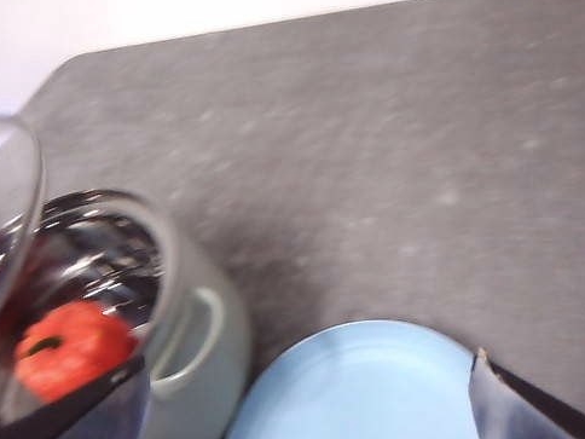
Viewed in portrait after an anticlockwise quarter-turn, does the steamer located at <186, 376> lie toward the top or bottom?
bottom
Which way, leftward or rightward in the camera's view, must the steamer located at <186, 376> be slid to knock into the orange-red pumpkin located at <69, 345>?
leftward
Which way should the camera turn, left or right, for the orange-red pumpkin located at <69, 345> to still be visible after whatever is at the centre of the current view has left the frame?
left
